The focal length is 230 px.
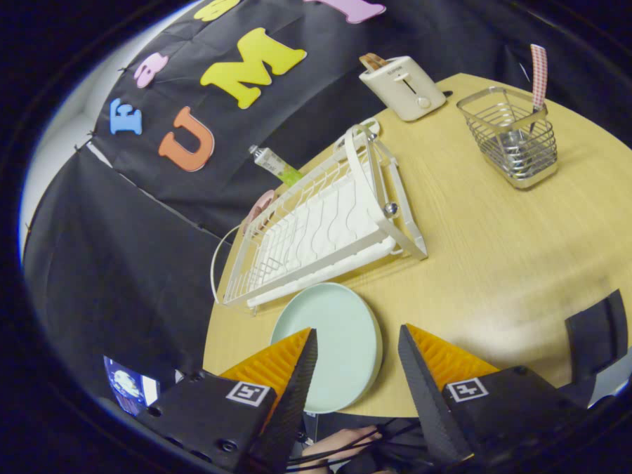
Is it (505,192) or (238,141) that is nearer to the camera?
(505,192)

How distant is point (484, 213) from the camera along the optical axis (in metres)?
0.177

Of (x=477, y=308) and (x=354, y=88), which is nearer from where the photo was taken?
(x=477, y=308)

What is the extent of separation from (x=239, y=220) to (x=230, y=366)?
0.838 m

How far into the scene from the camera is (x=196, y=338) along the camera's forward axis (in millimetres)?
826

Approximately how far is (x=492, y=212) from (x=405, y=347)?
0.171 metres

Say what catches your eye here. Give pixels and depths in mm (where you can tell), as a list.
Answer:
- pink-and-white checked handle (538, 74)
- round light-wood table (498, 250): 147 mm
- small green-and-clear tube (275, 164)
- pale mint-green round plate (341, 342): 215 mm
- square chrome wire basket (510, 137)
- cream-coloured toaster (403, 86): 318 mm

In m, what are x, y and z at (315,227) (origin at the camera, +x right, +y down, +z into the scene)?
(-0.001, -0.019, 0.402)

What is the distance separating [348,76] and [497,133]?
658mm

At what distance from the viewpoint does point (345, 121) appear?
67.7cm

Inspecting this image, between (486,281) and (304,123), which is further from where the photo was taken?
(304,123)

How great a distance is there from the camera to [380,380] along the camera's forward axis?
160 millimetres

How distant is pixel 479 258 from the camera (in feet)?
0.520

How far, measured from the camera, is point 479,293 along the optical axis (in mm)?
141

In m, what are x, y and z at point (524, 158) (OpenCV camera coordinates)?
(0.183, -0.087, 0.126)

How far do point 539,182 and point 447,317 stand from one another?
0.606ft

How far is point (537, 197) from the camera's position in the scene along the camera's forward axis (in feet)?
0.437

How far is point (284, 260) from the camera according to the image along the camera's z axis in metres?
0.420
